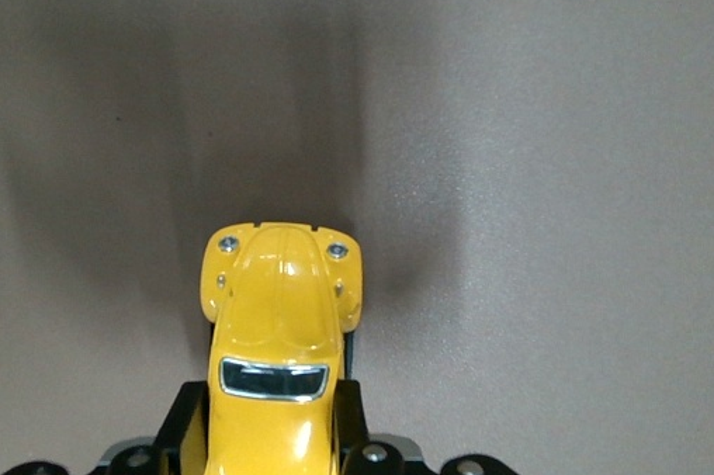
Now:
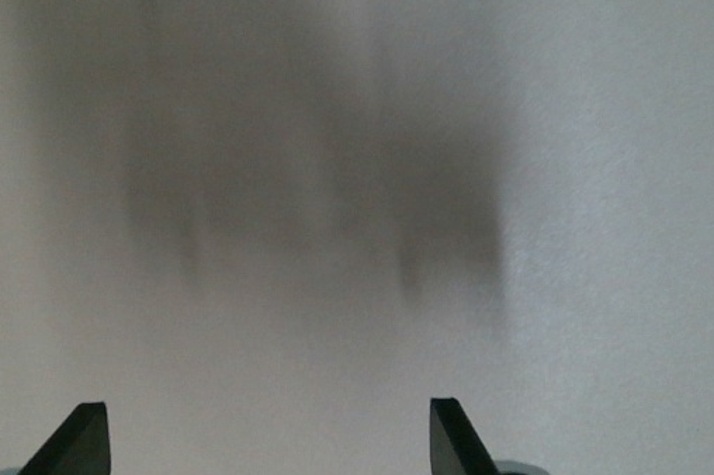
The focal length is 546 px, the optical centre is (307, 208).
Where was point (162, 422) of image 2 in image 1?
out of view
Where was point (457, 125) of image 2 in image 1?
out of view
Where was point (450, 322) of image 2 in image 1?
out of view
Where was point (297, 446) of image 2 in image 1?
out of view
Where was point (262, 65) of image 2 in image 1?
out of view
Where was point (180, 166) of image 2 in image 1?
out of view
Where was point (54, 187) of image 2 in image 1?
out of view
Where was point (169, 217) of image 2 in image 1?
out of view
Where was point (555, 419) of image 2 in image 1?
out of view
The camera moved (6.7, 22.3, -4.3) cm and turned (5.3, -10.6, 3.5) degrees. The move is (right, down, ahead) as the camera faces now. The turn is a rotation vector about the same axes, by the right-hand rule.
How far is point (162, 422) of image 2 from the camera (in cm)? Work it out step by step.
Same point in image 1: out of view, so can't triangulate
Estimated depth: about 25.5 cm
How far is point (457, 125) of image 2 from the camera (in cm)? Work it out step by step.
Same point in image 1: out of view, so can't triangulate
Estimated depth: about 20.9 cm
